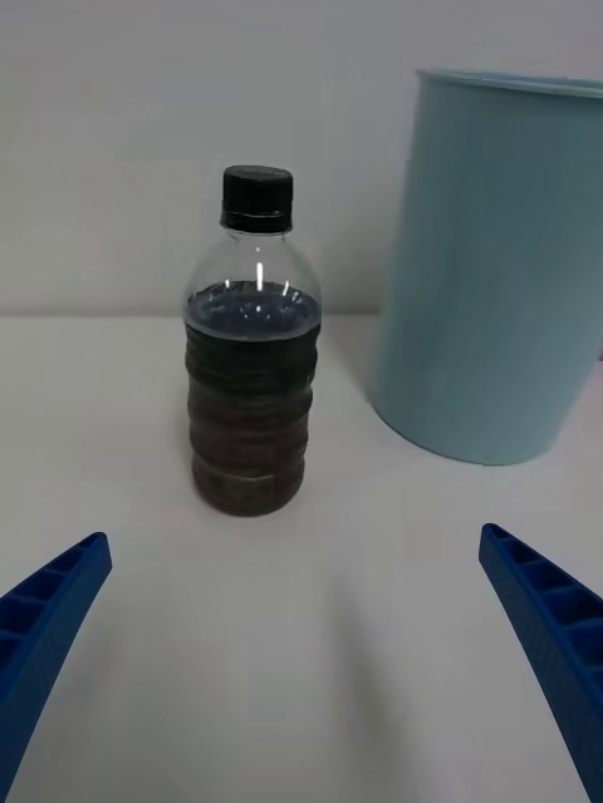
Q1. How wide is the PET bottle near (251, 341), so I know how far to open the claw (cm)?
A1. 6.3cm

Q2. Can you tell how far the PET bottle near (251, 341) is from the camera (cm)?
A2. 22.0cm

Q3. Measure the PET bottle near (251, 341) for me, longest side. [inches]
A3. 7.2in

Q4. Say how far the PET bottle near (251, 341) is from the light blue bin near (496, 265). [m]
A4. 0.140m

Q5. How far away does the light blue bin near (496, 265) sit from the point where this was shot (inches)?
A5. 10.3in

